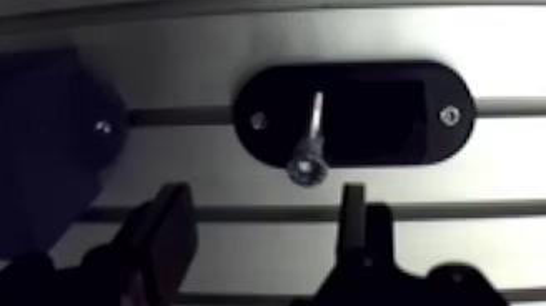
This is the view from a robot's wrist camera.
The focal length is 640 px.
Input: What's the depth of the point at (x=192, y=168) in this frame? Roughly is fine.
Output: 12 inches
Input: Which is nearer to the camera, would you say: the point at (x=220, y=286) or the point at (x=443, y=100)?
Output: the point at (x=443, y=100)
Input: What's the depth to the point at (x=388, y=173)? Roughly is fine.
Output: 11 inches
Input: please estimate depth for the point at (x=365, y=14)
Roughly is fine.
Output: 10 inches
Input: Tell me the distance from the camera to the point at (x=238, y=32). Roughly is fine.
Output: 11 inches
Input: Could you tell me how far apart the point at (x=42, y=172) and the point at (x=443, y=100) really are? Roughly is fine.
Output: 7 inches
